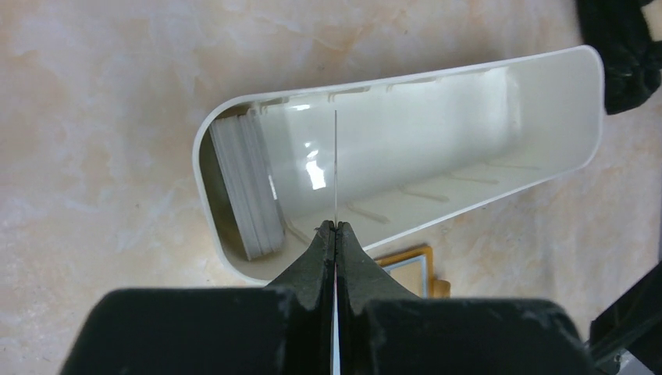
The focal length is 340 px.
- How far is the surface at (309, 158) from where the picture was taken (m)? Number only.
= 0.268
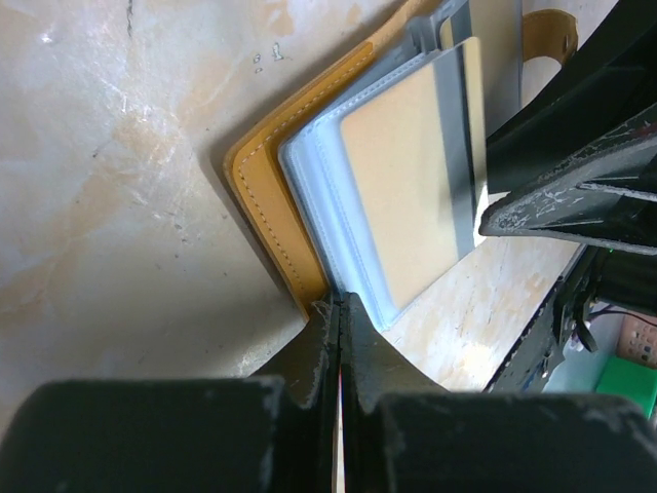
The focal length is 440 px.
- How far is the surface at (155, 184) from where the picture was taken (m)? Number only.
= 0.099
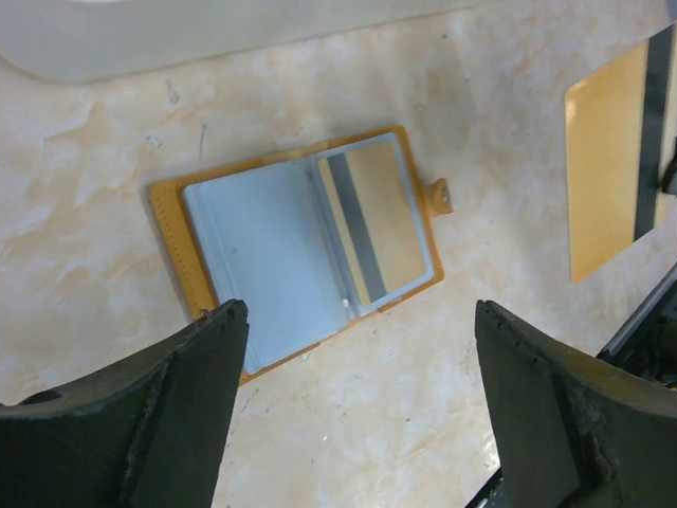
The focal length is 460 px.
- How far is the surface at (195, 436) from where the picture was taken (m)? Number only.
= 0.105
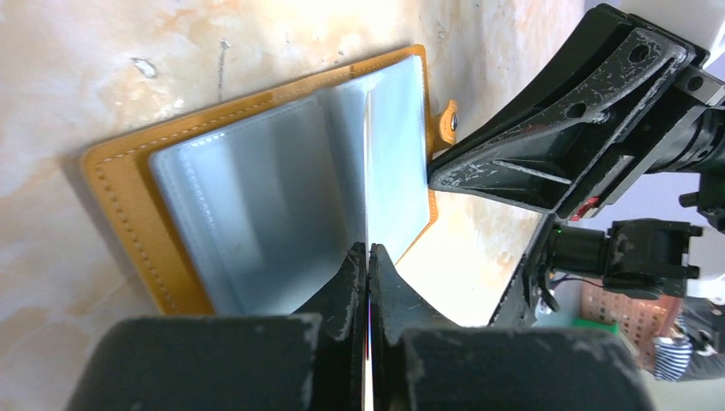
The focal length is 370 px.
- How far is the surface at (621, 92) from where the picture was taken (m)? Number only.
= 0.166
